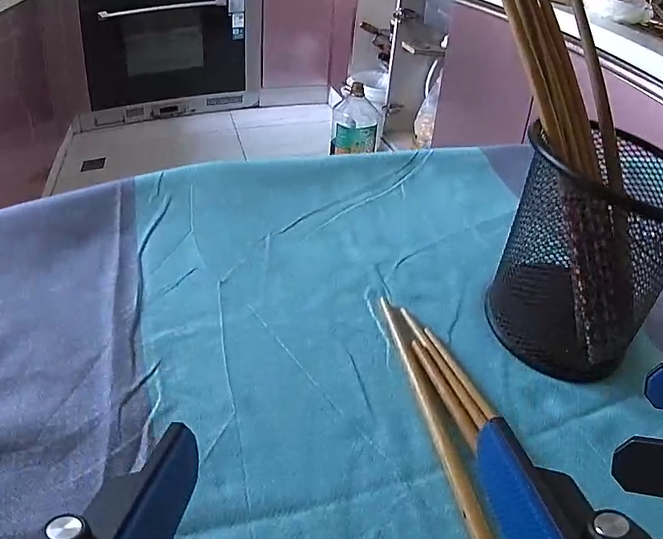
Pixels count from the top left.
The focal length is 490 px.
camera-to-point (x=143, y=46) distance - 1.8 m.
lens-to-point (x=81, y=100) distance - 1.9 m.
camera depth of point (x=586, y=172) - 0.2 m.
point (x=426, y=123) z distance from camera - 1.5 m.
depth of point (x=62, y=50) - 1.7 m.
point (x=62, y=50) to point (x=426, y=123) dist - 1.5 m.
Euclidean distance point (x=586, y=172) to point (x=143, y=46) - 2.1 m.
